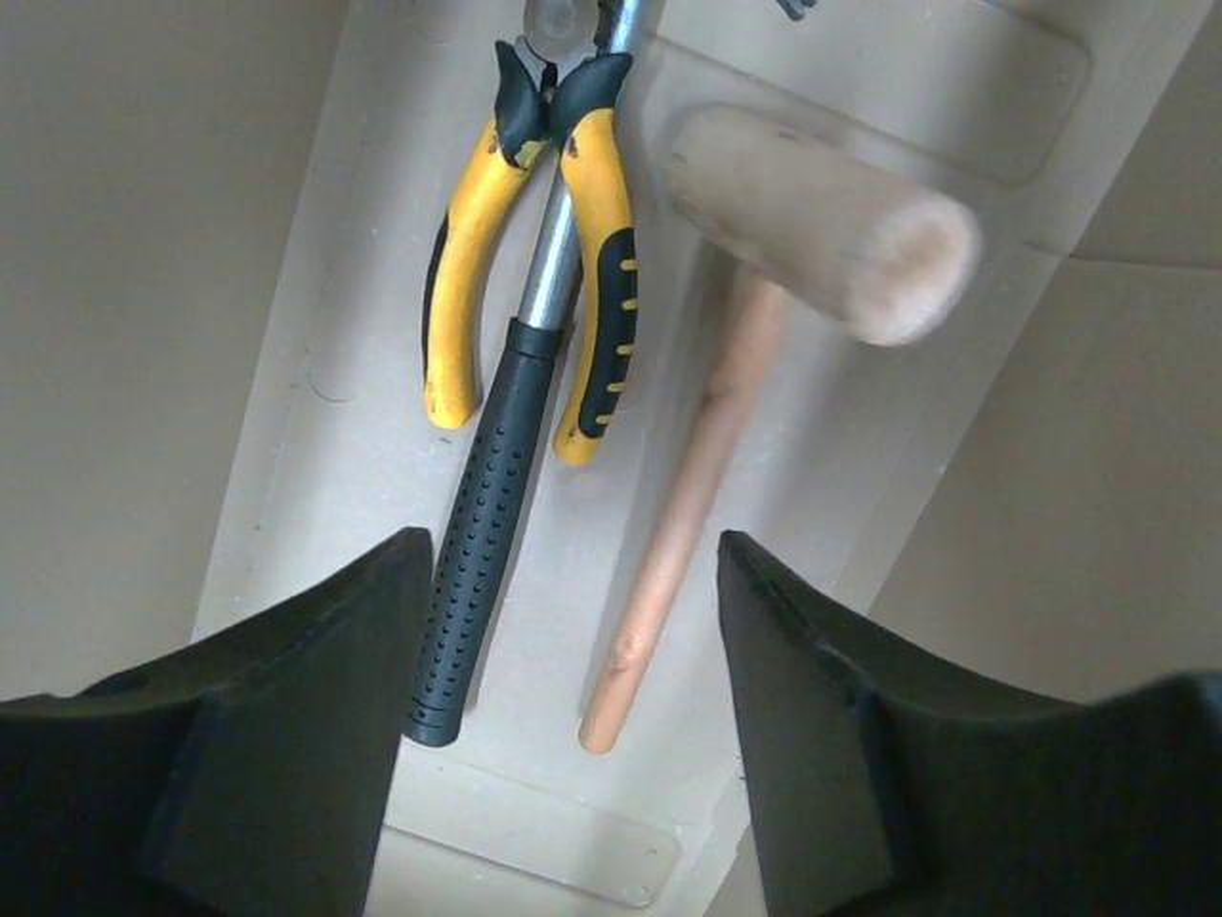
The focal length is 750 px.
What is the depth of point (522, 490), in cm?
21.0
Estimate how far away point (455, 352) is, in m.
0.20
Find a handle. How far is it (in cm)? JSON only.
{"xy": [478, 545], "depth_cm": 21.0}
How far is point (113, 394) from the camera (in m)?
0.15
